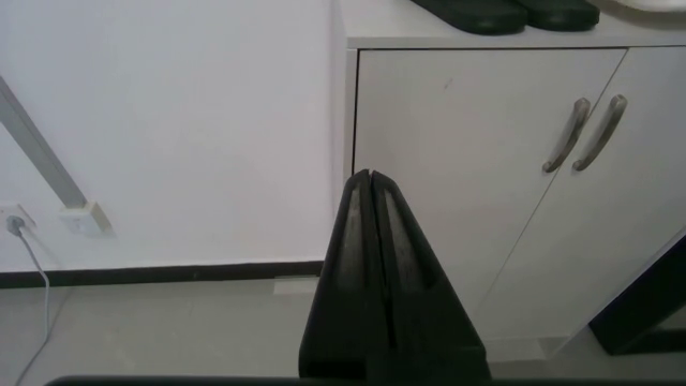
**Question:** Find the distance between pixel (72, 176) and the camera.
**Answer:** 24.7 in

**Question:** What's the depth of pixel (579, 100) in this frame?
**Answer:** 12.1 in

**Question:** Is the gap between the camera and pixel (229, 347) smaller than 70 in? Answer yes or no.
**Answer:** Yes

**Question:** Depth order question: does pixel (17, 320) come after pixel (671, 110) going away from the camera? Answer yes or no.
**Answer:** Yes

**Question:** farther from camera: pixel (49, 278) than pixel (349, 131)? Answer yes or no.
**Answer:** Yes

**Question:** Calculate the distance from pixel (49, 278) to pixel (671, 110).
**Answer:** 44.6 in

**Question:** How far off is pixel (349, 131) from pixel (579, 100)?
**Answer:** 8.2 in

